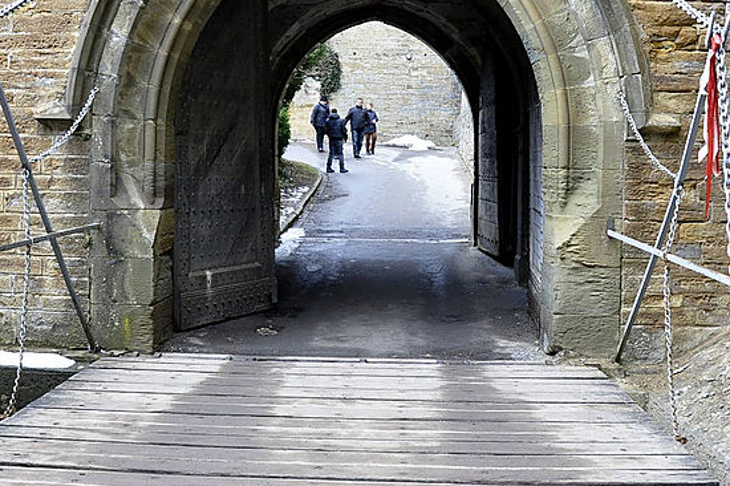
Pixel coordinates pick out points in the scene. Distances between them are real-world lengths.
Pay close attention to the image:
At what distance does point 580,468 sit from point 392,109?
943 inches

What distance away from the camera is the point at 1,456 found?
3851 mm

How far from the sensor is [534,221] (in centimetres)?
725

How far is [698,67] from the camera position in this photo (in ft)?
18.1

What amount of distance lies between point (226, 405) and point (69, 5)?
9.41 feet

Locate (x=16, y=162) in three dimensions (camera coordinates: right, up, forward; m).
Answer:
(-2.34, 0.54, 5.71)

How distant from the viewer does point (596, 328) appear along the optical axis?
18.5 feet

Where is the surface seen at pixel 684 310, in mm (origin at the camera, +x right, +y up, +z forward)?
(2033, -422, 5697)

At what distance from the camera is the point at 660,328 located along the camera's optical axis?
5.64 metres

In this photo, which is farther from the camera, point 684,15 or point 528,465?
point 684,15

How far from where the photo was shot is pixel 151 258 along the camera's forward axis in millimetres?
5729

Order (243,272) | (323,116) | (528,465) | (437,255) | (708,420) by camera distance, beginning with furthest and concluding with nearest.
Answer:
1. (323,116)
2. (437,255)
3. (243,272)
4. (708,420)
5. (528,465)

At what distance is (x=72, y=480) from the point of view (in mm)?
3634

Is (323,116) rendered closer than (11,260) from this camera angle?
No

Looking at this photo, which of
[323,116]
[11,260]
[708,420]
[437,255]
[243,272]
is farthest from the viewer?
[323,116]

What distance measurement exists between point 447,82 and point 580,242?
22.2m

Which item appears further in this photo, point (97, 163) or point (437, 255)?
point (437, 255)

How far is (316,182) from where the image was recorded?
681 inches

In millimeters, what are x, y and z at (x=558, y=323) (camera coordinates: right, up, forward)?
(1232, -509, 5679)

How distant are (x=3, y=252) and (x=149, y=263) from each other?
1031 mm

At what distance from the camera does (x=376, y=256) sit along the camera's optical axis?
10.5m

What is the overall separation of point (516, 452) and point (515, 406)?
65cm

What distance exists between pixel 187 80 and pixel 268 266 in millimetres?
1746
